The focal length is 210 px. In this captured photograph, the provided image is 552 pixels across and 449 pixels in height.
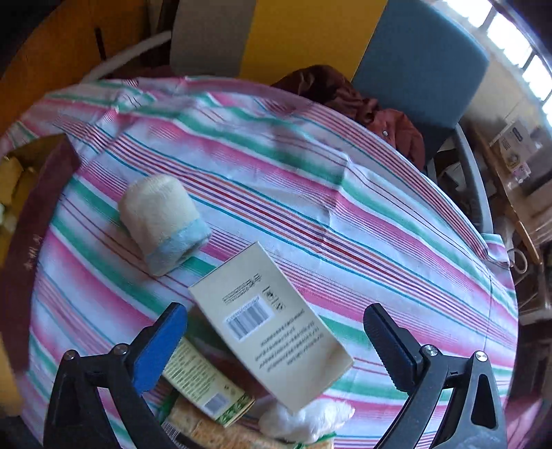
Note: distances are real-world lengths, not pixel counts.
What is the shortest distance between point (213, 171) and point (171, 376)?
0.178 metres

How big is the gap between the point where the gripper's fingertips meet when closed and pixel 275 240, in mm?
62

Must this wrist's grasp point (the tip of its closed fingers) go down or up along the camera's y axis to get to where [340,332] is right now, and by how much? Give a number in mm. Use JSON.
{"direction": "down", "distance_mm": 39}

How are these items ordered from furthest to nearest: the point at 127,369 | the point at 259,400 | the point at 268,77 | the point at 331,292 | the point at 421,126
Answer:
the point at 268,77 > the point at 421,126 > the point at 331,292 > the point at 259,400 > the point at 127,369

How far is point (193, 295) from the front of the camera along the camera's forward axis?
0.107 meters

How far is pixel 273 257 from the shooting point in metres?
0.174

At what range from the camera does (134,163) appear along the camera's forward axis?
18.0 centimetres

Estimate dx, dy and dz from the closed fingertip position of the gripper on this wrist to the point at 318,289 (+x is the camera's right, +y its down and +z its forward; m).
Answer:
(0.035, 0.003, 0.041)

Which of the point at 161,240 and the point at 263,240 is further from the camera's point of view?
the point at 263,240

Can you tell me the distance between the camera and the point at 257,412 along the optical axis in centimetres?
12.8

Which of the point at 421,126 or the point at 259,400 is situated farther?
the point at 421,126

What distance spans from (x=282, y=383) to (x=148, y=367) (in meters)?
0.071

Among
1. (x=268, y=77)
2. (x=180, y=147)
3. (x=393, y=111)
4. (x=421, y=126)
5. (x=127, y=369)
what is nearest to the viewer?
(x=127, y=369)

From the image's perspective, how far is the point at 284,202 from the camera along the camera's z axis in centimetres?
19.2

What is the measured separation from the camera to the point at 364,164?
0.218 meters

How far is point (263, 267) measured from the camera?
120 mm

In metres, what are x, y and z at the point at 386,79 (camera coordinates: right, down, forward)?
(0.332, -0.486, 0.428)

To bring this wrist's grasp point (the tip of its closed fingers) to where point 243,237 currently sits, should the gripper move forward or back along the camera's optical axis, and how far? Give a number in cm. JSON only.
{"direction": "forward", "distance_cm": 4.6}

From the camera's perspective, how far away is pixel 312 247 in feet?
0.596

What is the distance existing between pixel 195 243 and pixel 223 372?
0.325ft

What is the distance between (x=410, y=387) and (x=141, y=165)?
26.8 centimetres

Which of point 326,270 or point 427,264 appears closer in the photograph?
point 326,270

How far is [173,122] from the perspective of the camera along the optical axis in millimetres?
197

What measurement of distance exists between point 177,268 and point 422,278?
0.244m

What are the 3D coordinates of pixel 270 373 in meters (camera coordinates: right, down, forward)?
(-0.002, 0.071, 0.099)

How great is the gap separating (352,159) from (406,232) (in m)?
0.102

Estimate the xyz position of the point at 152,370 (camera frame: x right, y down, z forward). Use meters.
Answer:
(-0.051, 0.053, 0.065)
